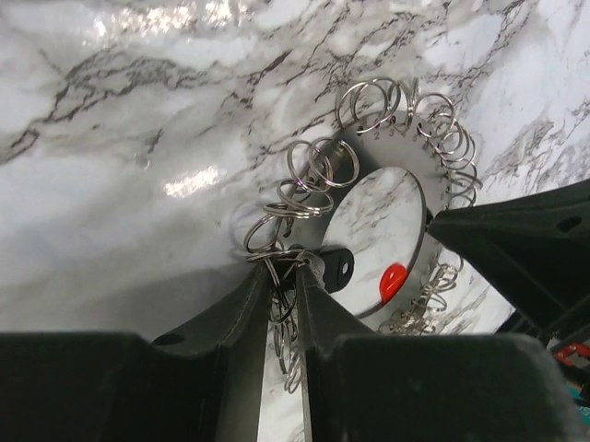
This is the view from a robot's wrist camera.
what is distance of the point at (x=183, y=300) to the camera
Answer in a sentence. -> The camera sees the point at (x=183, y=300) at a depth of 13.3 cm.
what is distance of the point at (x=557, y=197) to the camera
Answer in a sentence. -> The camera sees the point at (x=557, y=197) at a depth of 16.3 cm.
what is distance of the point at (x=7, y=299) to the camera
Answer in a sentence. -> The camera sees the point at (x=7, y=299) at a depth of 9.9 cm.
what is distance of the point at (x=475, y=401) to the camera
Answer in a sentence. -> The camera sees the point at (x=475, y=401) at a depth of 2.9 cm.
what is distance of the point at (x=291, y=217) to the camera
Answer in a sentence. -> The camera sees the point at (x=291, y=217) at a depth of 15.1 cm.
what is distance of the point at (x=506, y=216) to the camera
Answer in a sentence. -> The camera sees the point at (x=506, y=216) at a depth of 17.4 cm.
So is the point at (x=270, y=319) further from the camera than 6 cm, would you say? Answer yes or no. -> Yes.
